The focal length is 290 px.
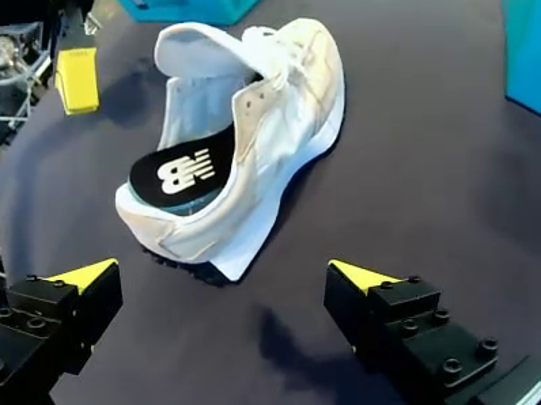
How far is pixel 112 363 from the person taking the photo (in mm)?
256

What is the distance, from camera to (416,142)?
244 mm

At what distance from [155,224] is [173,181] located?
0.04 meters

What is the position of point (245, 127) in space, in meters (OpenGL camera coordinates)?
(-0.016, 0.050, -0.185)

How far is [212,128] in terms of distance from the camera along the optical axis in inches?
9.50

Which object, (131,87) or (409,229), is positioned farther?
(131,87)

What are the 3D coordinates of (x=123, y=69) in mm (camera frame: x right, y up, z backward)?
(-290, 261, -470)

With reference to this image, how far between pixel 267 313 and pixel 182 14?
50.9 cm

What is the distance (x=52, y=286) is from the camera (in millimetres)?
65

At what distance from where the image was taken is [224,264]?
0.24m

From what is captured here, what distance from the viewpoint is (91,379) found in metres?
0.25

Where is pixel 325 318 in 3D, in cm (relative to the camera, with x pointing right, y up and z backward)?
(4.7, -9.6, -22.0)

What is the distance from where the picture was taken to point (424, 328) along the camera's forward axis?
0.07 metres

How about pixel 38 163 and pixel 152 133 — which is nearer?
pixel 152 133

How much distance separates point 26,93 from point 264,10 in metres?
2.58

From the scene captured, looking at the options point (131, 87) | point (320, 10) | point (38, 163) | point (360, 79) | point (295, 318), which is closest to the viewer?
point (295, 318)

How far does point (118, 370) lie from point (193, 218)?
22.7 centimetres

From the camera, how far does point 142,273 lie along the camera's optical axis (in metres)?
0.29

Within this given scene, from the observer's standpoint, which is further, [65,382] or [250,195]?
[65,382]

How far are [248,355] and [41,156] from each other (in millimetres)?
585

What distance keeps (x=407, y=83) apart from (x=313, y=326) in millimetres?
255

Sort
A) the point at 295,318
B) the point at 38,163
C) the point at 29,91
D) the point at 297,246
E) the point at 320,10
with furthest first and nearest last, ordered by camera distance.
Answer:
the point at 29,91, the point at 38,163, the point at 320,10, the point at 297,246, the point at 295,318

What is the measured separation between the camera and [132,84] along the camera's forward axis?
432 mm
